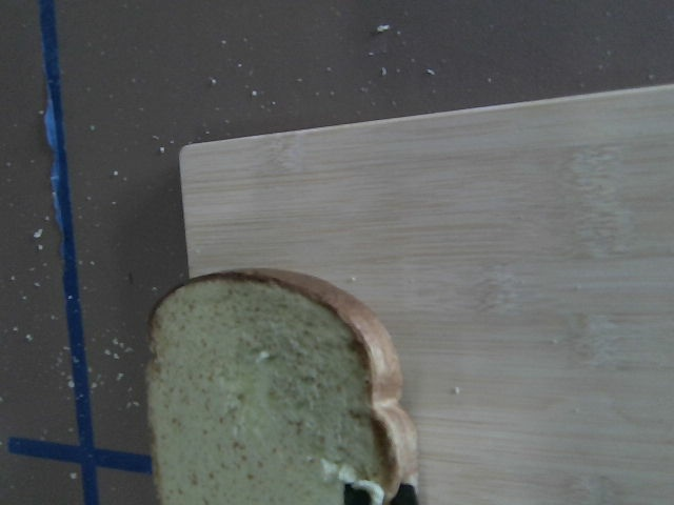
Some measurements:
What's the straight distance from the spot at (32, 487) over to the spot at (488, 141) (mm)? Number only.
305
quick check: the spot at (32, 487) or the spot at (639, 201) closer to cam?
spot at (639, 201)
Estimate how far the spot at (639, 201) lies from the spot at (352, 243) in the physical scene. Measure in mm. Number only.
99
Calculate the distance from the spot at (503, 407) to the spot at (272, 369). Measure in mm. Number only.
84
